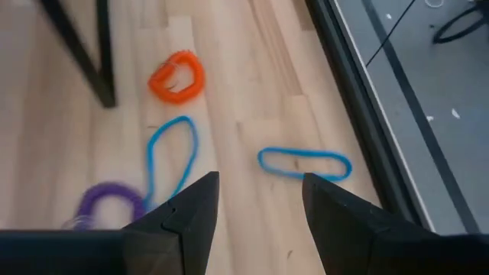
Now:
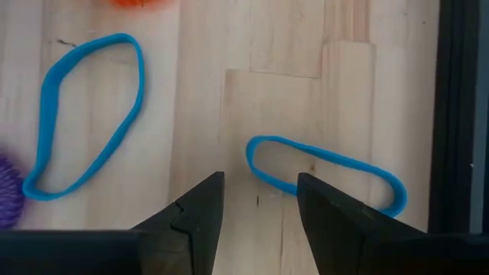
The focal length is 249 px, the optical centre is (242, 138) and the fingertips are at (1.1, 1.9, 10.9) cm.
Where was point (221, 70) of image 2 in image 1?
[233, 124]
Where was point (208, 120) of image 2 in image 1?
[232, 148]
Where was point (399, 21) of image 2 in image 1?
[315, 83]
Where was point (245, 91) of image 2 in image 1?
[248, 131]
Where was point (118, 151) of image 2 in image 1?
[189, 176]
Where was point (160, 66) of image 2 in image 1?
[202, 128]
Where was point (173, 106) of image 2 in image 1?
[213, 146]
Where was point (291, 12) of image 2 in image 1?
[260, 89]
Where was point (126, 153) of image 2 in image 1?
[193, 176]
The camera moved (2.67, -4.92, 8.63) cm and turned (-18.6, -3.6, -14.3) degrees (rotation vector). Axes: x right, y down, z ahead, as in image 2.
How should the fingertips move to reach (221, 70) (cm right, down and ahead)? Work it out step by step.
In image 1: (233, 124)
Lens distortion: small
Corrected for the turn = (233, 124) rotated by (18.6, 3.6, 14.3) degrees = (263, 39)
Shift in x = 263 − 221 = 42 px
Pixels from centre = 263 − 242 = 21 px
Depth = (focal length × move right − pixels from centre × move ahead) ÷ shift = (249 × 2.67 − 21 × 8.63) ÷ 42 = (664.83 − 181.23) ÷ 42 = 483.6 ÷ 42 = 11.5 cm
Right of the camera = (x − centre x) × depth ÷ focal length = (221 − 242) × 11.5 ÷ 249 = -1.0 cm
Down from the camera = (y − centre y) × depth ÷ focal length = (70 − 138) × 11.5 ÷ 249 = -3.1 cm
From the fingertips = (right, down, depth) − fingertips = (-1.0, -3.1, 11.5) − (1.1, 1.9, 10.9) = (-2.1, -5.0, 0.6) cm
Would the fingertips close on that exact spot? no
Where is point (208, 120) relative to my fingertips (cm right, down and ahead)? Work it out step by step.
In image 1: (232, 148)
Lens distortion: small
Corrected for the turn = (232, 148) rotated by (18.6, 3.6, 14.3) degrees = (256, 65)
Shift in y = 65 − 120 = -55 px
Pixels from centre = 65 − 138 = -73 px
Depth = (focal length × move down − pixels from centre × move ahead) ÷ shift = (249 × (-4.92) − (-73) × 8.63) ÷ (-55) = (-1225.08 − (-629.99)) ÷ (-55) = -595.09 ÷ (-55) = 10.8 cm
Right of the camera = (x − centre x) × depth ÷ focal length = (208 − 242) × 10.8 ÷ 249 = -1.5 cm
Down from the camera = (y − centre y) × depth ÷ focal length = (120 − 138) × 10.8 ÷ 249 = -0.8 cm
From the fingertips = (right, down, depth) − fingertips = (-1.5, -0.8, 10.8) − (1.1, 1.9, 10.9) = (-2.6, -2.7, -0.1) cm
Would the fingertips close on that exact spot? no
